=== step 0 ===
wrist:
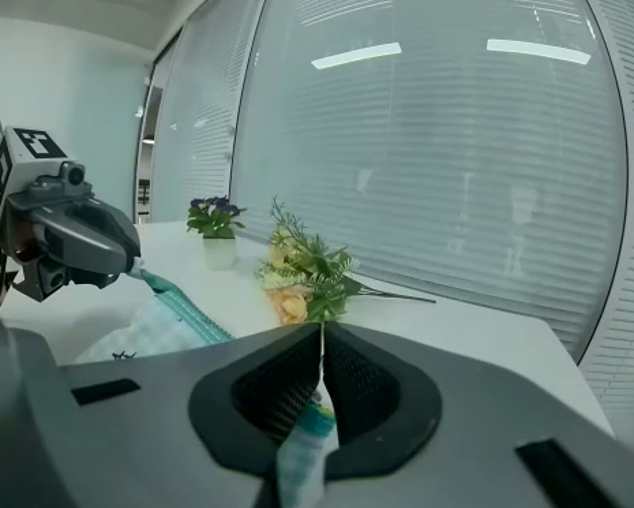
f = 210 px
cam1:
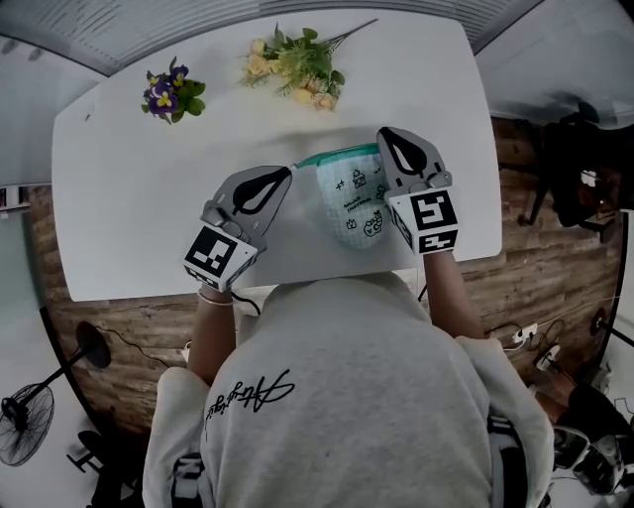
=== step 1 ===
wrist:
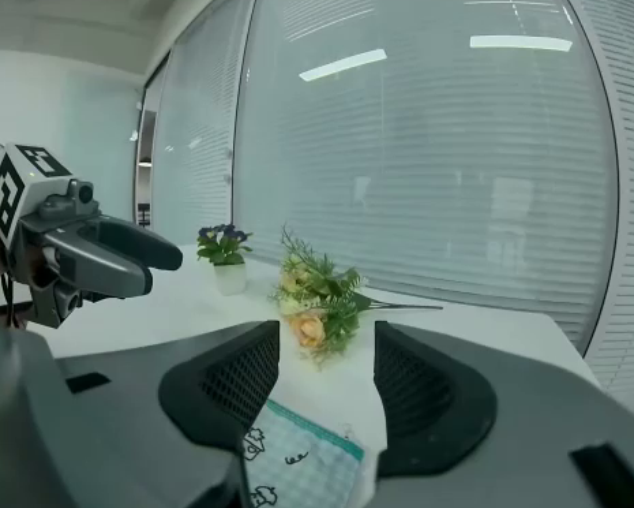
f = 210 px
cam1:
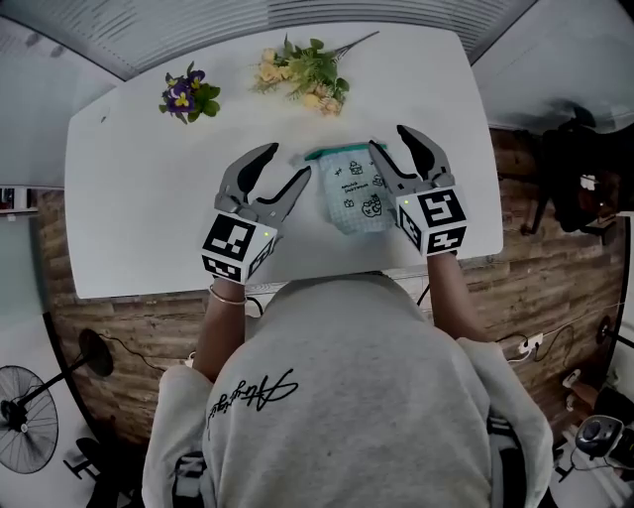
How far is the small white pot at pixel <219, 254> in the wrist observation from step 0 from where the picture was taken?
39.1 cm
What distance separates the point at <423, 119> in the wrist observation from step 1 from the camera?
35.3 cm
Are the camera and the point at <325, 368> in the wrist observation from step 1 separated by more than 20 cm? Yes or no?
Yes
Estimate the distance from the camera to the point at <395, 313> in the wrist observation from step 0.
32.0 cm
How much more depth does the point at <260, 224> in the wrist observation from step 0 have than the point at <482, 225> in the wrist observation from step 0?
31.9 cm
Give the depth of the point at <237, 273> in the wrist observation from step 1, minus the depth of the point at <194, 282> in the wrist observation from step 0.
6.7 cm
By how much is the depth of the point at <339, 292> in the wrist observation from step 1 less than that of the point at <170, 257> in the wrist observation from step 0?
13.4 cm
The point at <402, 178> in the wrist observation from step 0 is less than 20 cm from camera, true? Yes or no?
No
